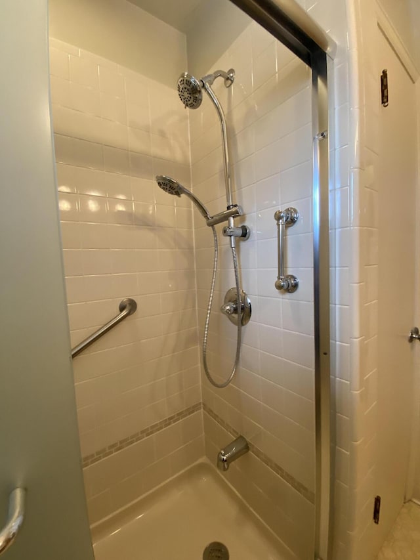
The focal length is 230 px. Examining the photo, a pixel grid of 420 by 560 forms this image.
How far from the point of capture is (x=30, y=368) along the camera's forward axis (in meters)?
0.35

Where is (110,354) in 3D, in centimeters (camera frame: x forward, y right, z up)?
(104, -46, -35)

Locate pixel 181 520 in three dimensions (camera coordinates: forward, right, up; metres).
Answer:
(1.10, -0.14, -1.18)

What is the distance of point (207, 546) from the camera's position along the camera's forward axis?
1000 millimetres

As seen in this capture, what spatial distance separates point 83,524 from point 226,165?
1.12 meters

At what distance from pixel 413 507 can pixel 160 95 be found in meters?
2.38

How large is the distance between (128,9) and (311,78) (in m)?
1.01

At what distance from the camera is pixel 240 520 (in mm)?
1076

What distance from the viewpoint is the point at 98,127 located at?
99cm

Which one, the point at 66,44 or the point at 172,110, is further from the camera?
the point at 172,110

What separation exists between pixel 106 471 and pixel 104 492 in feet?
0.30

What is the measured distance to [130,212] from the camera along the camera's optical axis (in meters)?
1.07

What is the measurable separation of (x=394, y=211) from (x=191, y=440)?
59.1 inches

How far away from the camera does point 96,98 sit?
98 centimetres

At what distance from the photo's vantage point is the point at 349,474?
2.23 feet

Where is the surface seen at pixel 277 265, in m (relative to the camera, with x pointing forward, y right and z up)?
(0.84, 0.25, 0.05)

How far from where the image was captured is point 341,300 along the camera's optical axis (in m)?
0.66

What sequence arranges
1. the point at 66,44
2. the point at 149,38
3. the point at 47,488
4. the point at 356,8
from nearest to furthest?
the point at 47,488 → the point at 356,8 → the point at 66,44 → the point at 149,38

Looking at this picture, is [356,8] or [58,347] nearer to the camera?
[58,347]

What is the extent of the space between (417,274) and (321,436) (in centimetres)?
85

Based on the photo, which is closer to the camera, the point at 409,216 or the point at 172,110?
the point at 409,216

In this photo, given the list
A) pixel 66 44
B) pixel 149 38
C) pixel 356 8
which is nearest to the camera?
pixel 356 8

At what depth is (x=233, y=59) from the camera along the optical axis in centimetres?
96
